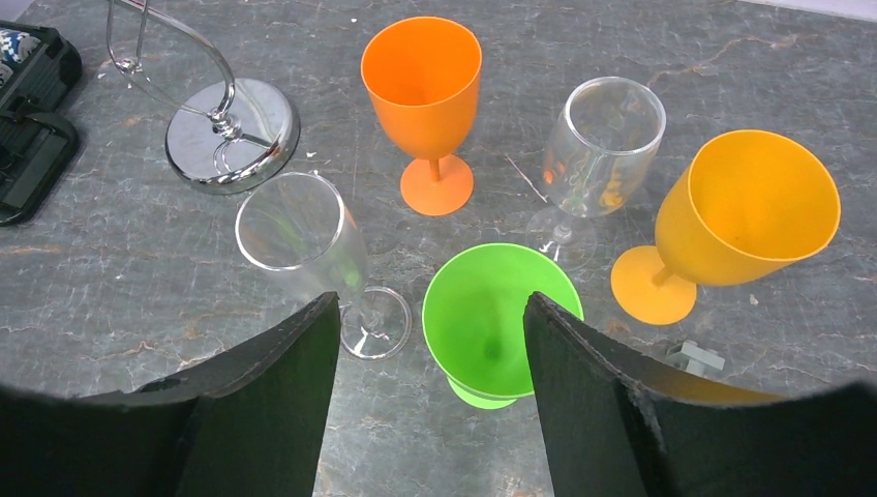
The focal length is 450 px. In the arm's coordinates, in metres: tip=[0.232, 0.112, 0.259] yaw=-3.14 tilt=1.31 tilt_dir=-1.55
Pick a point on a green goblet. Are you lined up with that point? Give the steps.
Green goblet: pixel (502, 316)
Spot straight below the gripper: (448, 357)
Gap right in the picture ≈ 0.036 m
Gap up in the picture ≈ 0.042 m
Picture right, in the arm's axes = (cos(yaw), sin(yaw)) = (cos(-3.14), sin(-3.14)) = (-1.000, -0.002)
Picture up, in the arm's axes = (-sin(yaw), cos(yaw)) = (0.002, -1.000)
Move = gap right × picture right + gap up × picture up = 0.036 × (-1.000, -0.002) + 0.042 × (0.002, -1.000) = (-0.036, -0.042) m
Target = tip + move = (0.232, 0.112) + (-0.036, -0.042) = (0.196, 0.070) m
Distance to move = √((-0.036)² + (-0.042)²) = 0.055 m
Lined up (within 0.02 m)? 0.055 ≥ 0.02, so no
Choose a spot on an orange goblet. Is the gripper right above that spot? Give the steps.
Orange goblet: pixel (422, 72)
Spot straight below the gripper: (448, 357)
Gap right in the picture ≈ -0.020 m
Gap up in the picture ≈ 0.229 m
Picture right, in the arm's axes = (cos(yaw), sin(yaw)) = (cos(-3.14), sin(-3.14)) = (-1.000, -0.002)
Picture up, in the arm's axes = (-sin(yaw), cos(yaw)) = (0.002, -1.000)
Move = gap right × picture right + gap up × picture up = -0.020 × (-1.000, -0.002) + 0.229 × (0.002, -1.000) = (0.020, -0.229) m
Target = tip + move = (0.232, 0.112) + (0.020, -0.229) = (0.252, -0.117) m
Distance to move = √(0.020² + (-0.229)²) = 0.230 m
Lined up (within 0.02 m)? 0.230 ≥ 0.02, so no
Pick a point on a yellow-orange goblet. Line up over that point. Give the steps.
Yellow-orange goblet: pixel (750, 207)
Spot straight below the gripper: (448, 357)
Gap right in the picture ≈ 0.205 m
Gap up in the picture ≈ 0.104 m
Picture right, in the arm's axes = (cos(yaw), sin(yaw)) = (cos(-3.14), sin(-3.14)) = (-1.000, -0.002)
Picture up, in the arm's axes = (-sin(yaw), cos(yaw)) = (0.002, -1.000)
Move = gap right × picture right + gap up × picture up = 0.205 × (-1.000, -0.002) + 0.104 × (0.002, -1.000) = (-0.205, -0.104) m
Target = tip + move = (0.232, 0.112) + (-0.205, -0.104) = (0.027, 0.008) m
Distance to move = √((-0.205)² + (-0.104)²) = 0.230 m
Lined up before the move (within 0.02 m)? 0.230 ≥ 0.02, so no
